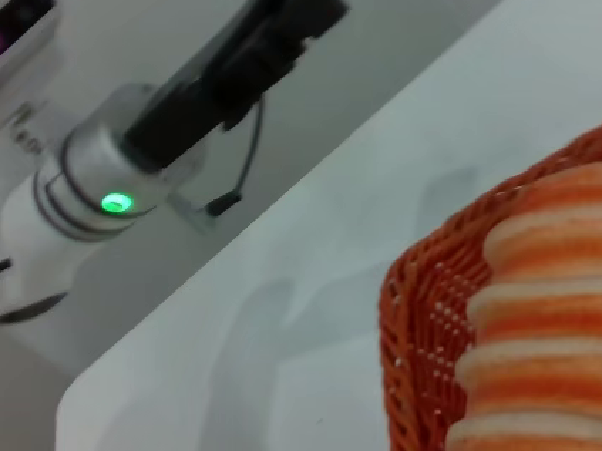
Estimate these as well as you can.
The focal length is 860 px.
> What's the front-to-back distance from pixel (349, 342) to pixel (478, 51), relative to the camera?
about 134 millimetres
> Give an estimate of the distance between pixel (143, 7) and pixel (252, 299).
about 400 millimetres
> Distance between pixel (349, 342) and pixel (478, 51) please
about 282 millimetres
